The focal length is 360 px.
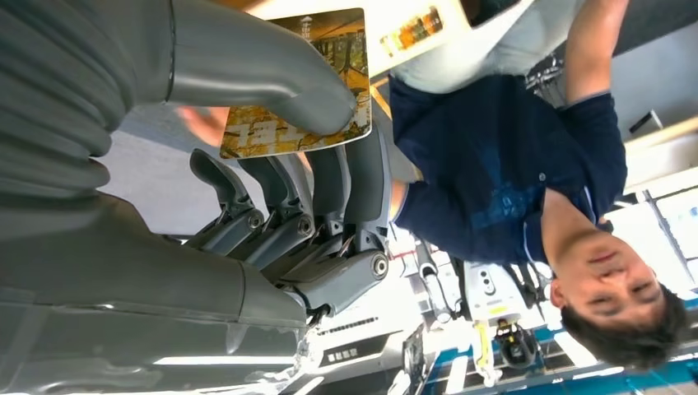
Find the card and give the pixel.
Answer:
(278, 137)

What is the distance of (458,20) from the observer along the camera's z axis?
309 mm
